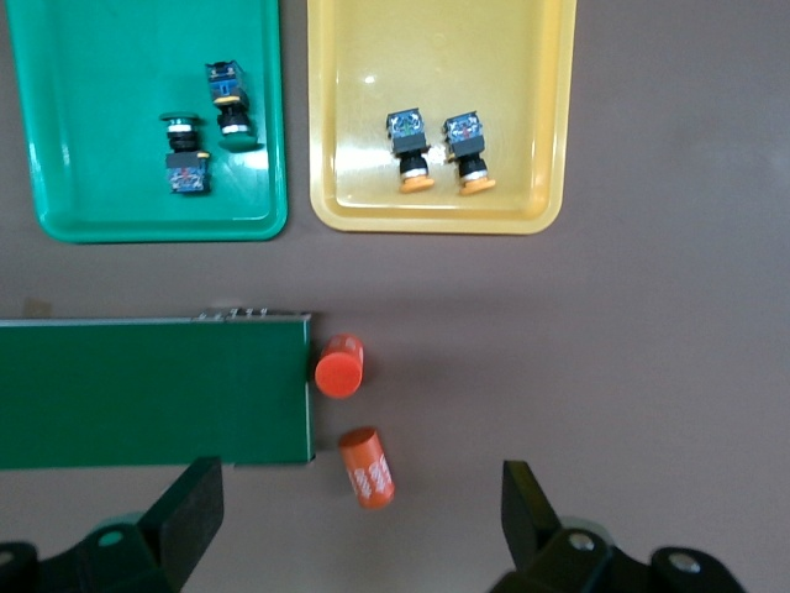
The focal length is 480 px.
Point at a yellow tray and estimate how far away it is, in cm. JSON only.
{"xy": [448, 58], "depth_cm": 50.2}
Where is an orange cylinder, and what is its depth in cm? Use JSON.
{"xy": [365, 466], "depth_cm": 53.2}
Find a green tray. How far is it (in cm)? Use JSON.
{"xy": [103, 64], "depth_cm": 48.5}
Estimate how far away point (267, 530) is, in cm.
58.0
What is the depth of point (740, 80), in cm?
52.2
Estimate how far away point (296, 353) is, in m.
0.477
